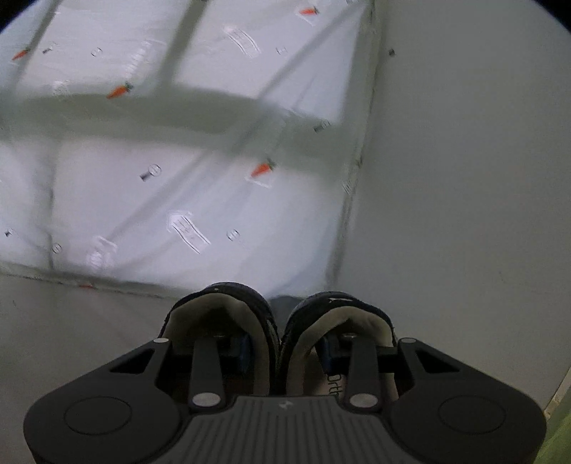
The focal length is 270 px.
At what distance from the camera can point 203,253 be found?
27.30 inches

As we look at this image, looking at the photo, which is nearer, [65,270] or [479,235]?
[479,235]

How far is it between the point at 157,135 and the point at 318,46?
20.68 inches

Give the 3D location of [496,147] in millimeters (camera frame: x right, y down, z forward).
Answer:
(386, -203, 352)

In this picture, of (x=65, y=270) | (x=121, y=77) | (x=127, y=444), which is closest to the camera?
(x=127, y=444)

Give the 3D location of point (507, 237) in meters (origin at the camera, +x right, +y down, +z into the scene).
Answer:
(0.375, -0.033, 0.343)

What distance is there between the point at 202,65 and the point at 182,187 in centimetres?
33.5

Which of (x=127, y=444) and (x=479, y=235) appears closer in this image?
(x=127, y=444)

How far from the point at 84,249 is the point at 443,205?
0.90 m

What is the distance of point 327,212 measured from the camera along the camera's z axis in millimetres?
761

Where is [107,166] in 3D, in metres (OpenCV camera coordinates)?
(-0.465, -0.232, 0.536)

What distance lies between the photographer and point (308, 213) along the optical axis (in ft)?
2.45

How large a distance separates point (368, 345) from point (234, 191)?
0.64 m

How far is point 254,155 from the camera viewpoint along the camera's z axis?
0.65 metres

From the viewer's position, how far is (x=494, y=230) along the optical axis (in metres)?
0.37

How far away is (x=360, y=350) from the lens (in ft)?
0.26

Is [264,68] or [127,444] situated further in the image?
[264,68]

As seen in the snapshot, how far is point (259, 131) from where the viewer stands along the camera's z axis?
2.075 ft

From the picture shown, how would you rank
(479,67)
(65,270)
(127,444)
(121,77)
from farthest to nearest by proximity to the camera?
(65,270)
(121,77)
(479,67)
(127,444)

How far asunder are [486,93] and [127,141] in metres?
0.83

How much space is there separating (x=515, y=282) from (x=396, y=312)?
307 millimetres

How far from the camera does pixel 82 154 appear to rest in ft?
1.63

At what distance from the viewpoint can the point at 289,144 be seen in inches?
26.33
